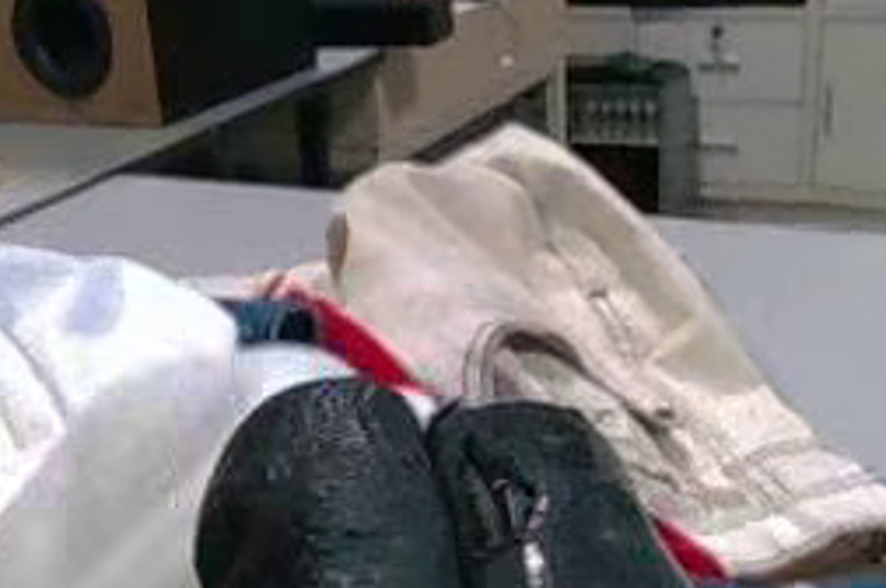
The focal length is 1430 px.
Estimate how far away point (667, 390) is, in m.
0.577
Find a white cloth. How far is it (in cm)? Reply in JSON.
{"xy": [558, 271], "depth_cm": 63.3}
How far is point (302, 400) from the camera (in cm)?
9.2
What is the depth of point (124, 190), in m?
1.019
